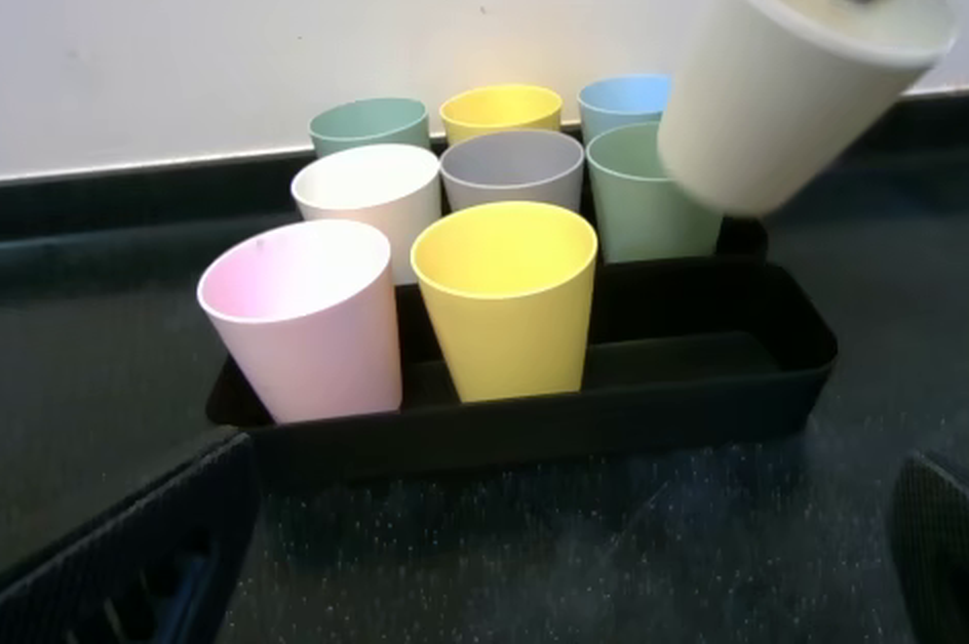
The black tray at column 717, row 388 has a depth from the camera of 10.3 in.
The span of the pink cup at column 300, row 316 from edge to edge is 2.6 in.
